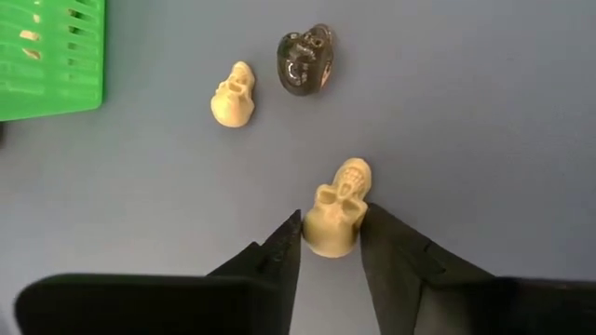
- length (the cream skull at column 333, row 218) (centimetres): 3.4
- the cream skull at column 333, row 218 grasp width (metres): 0.016
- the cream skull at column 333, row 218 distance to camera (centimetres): 9.3
